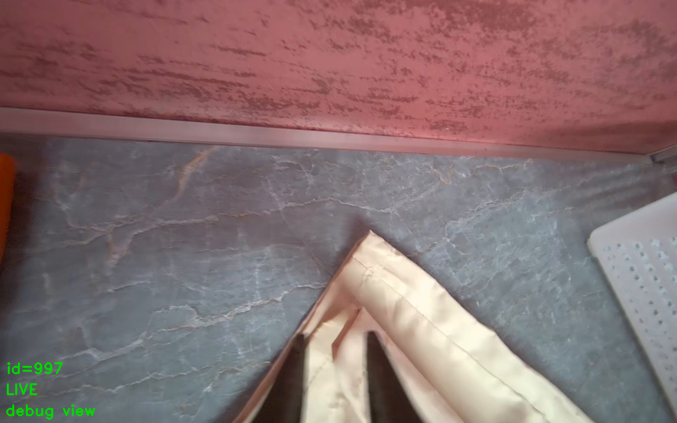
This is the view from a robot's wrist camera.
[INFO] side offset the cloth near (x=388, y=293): right: 2 inches
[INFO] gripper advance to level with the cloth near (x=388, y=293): 3 inches
